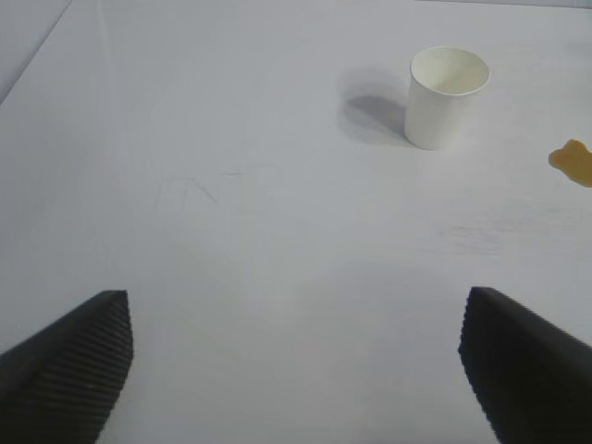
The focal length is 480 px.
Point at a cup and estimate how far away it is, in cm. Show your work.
Position in the image: (449, 74)
Edge pixels: (411, 80), (469, 113)
Apparent size = √((469 − 411)² + (113 − 80)²) = 67 px
Physical size ≈ 6.6 cm
Depth = focal length × physical size ÷ apparent size = 480 × 6.6 ÷ 67 = 47.3 cm
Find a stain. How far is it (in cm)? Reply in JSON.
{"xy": [572, 159], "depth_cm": 49.8}
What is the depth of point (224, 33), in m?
0.621
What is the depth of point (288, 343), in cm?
37.5
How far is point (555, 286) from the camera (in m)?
0.406
